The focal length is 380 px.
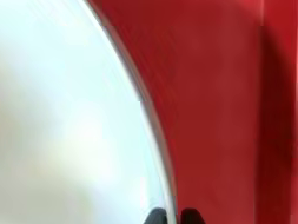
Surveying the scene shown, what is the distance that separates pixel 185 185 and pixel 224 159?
0.02 metres

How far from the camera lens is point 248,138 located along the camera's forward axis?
0.14 m

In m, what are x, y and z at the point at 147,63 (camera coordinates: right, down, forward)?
(0.000, -0.019, 0.146)

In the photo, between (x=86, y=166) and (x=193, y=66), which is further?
(x=193, y=66)

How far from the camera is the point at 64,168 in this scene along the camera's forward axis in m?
0.10

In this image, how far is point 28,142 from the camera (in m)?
0.10

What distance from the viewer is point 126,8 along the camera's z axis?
5.72 inches

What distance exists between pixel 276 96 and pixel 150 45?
5.0 cm

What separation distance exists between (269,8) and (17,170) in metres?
0.10

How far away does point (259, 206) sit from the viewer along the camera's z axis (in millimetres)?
143

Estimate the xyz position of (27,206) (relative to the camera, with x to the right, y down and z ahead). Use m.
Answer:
(-0.033, 0.026, 0.108)

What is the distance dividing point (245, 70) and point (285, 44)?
0.02 metres

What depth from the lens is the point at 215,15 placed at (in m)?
0.14

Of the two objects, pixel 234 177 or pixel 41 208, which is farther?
pixel 234 177

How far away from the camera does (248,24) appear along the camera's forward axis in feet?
0.45

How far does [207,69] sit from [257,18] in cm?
2.6

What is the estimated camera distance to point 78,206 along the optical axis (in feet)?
0.34

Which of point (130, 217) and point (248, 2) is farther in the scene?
point (248, 2)

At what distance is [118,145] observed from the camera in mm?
95

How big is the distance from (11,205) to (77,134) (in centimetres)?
3.1

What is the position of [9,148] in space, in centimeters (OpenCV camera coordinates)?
(-3.7, 1.0, 10.6)
